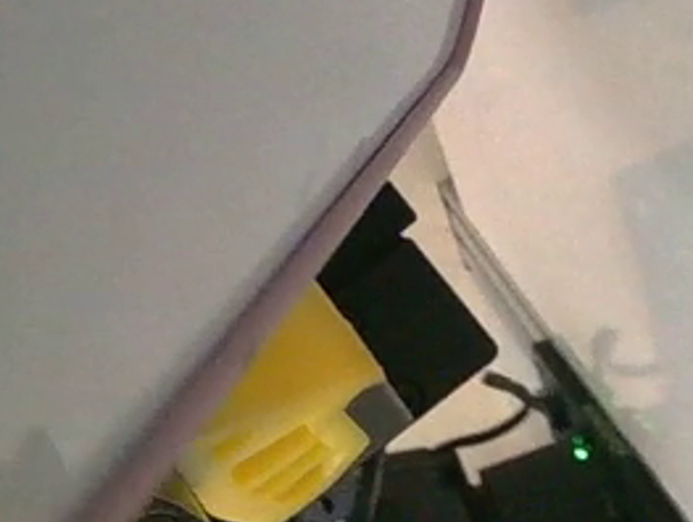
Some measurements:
Q1. need distance the surface at 591,243 to the surface at 491,412
A1. Roughly 19.9 cm

Q2. What's the depth of the surface at 491,412 in this frame?
A2. Roughly 60.5 cm

Q3. Relative to the camera, is the surface at 654,143 farther off than the surface at 335,449? Return a boolean.
A3. True

Q4. The surface at 554,296 farther than the surface at 501,22 by?
A4. Roughly 12.2 cm

Q5. Checking: how far is the surface at 591,243 from my camera right now?
A5. Roughly 43.0 cm

Q6. Find the distance between the surface at 678,43 and the camera.
A6. Roughly 26.4 cm

Q7. So how far is the surface at 678,43 from the surface at 335,449?
A7. Roughly 17.1 cm

